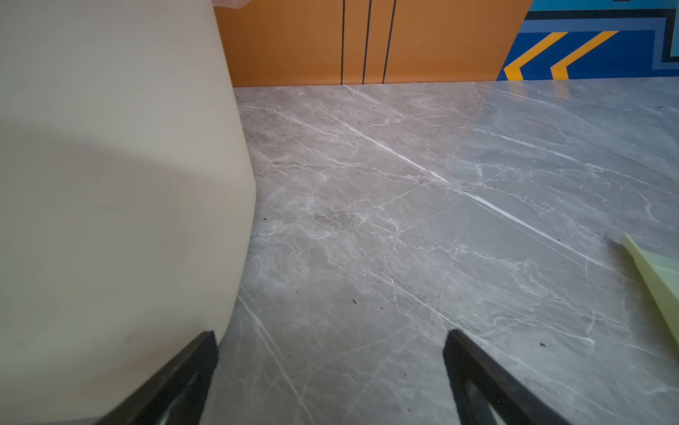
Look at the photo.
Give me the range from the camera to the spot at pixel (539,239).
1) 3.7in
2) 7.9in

2) 7.9in

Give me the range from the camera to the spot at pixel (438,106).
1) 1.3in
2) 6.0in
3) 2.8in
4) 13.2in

4) 13.2in

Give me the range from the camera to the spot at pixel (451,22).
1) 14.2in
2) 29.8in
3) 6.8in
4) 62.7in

1) 14.2in

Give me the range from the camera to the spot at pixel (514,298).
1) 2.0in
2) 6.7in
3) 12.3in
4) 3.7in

2) 6.7in

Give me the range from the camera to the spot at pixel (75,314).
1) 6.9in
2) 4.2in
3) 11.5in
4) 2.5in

4) 2.5in

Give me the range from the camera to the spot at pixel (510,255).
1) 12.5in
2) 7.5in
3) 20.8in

2) 7.5in

